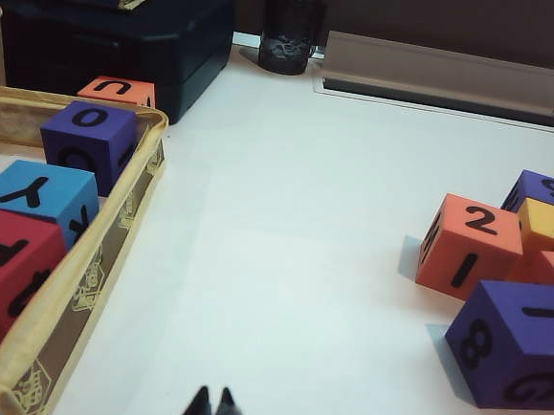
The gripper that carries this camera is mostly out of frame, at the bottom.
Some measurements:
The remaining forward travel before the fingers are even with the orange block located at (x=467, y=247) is 17.8 cm.
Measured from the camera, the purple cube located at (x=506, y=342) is 21.9 cm away.
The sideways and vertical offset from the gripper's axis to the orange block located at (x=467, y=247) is 14.4 cm right and 6.6 cm down.
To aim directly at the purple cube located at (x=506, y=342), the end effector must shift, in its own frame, down.
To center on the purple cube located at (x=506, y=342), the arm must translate right.
